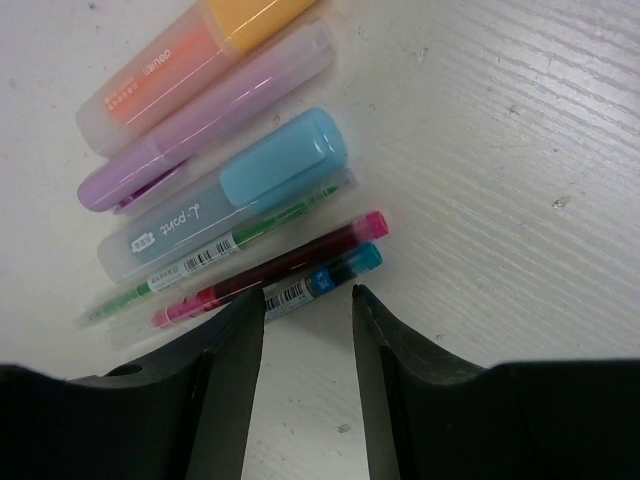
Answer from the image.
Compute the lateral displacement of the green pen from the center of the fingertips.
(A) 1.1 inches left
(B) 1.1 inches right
(A)
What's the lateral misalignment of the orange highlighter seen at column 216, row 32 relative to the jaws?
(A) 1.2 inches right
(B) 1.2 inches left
(B)
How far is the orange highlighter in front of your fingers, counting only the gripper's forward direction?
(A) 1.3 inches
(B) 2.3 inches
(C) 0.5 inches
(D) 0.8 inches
(B)
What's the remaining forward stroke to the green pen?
0.8 inches
